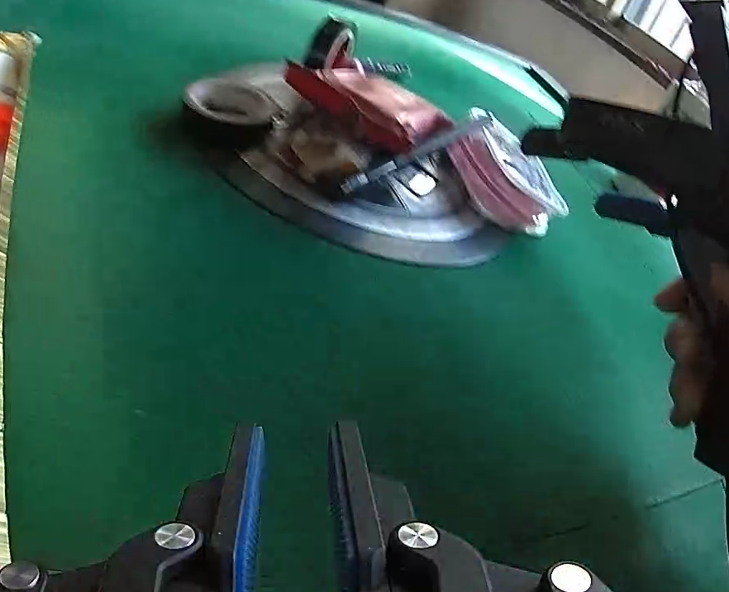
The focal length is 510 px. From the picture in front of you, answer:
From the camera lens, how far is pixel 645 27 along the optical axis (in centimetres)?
131.7

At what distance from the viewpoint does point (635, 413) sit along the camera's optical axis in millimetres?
256

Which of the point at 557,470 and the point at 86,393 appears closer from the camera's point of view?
the point at 86,393

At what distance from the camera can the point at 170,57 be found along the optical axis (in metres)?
0.330

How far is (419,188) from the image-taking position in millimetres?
313

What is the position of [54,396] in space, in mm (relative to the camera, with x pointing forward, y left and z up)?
(141, 100, -33)

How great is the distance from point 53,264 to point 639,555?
290 mm

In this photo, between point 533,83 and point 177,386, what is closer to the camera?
point 177,386

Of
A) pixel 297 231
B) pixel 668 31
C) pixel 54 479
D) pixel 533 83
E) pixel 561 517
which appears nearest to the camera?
pixel 54 479

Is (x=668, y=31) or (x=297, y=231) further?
(x=668, y=31)

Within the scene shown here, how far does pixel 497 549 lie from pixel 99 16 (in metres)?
0.474

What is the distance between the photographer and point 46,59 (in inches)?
10.84

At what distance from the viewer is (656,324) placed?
335mm

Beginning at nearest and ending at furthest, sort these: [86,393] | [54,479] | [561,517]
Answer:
[54,479]
[86,393]
[561,517]

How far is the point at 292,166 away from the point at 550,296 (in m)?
0.170

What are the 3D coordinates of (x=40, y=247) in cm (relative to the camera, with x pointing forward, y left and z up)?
(17.6, 13.1, 2.1)

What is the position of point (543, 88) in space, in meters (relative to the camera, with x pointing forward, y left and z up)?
(0.697, -0.281, 0.314)

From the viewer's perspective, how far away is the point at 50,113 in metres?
0.235

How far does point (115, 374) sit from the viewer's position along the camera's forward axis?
15.6 centimetres

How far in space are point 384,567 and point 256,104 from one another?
0.919 ft

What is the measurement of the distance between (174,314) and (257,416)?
2.02 inches

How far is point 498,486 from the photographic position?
7.45 inches

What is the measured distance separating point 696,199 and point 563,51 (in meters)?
1.585
